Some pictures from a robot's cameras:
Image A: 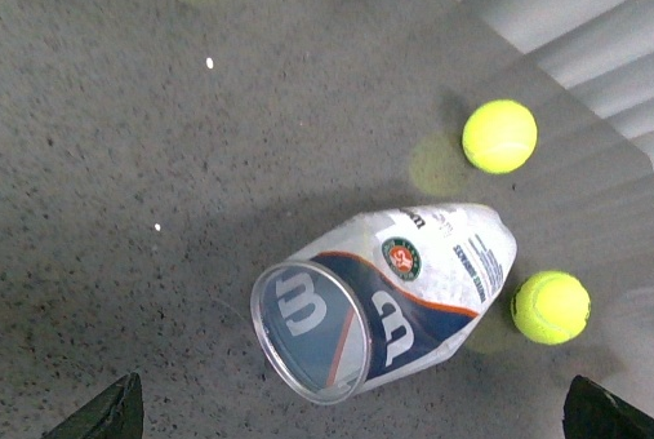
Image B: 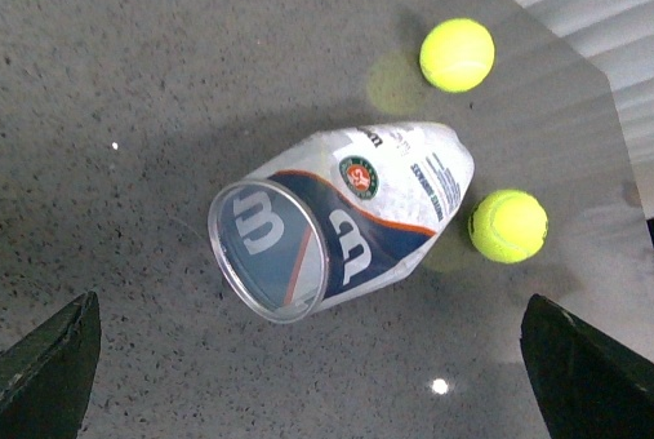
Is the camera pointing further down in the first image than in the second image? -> no
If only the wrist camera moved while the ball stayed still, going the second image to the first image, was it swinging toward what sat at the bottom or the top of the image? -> the top
